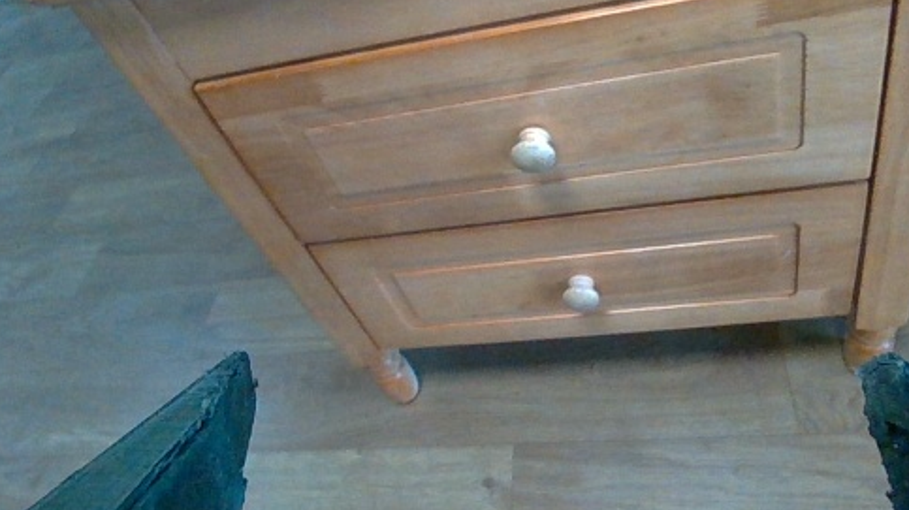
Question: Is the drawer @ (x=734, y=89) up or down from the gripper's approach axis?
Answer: Down.

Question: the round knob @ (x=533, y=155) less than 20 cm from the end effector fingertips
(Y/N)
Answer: N.

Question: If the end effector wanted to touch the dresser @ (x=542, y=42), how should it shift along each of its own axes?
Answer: Right: 2.2 cm; down: 5.2 cm; forward: 29.9 cm.

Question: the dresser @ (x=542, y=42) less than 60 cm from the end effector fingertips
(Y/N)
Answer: Y.

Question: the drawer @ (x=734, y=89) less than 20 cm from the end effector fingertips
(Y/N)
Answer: N.

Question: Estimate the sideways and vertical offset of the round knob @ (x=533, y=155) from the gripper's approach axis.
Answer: Right: 1.9 cm; down: 11.7 cm.

